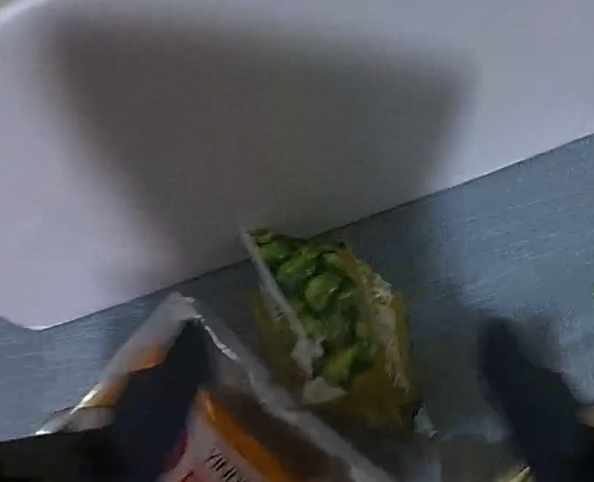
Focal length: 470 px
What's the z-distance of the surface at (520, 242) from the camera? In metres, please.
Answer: 0.156 metres
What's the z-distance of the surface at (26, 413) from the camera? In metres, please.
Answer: 0.148 metres
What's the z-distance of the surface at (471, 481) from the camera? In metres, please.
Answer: 0.128 metres
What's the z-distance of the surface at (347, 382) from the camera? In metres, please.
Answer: 0.110 metres
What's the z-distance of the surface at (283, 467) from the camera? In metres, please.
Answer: 0.122 metres
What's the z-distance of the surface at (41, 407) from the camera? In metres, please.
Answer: 0.149 metres
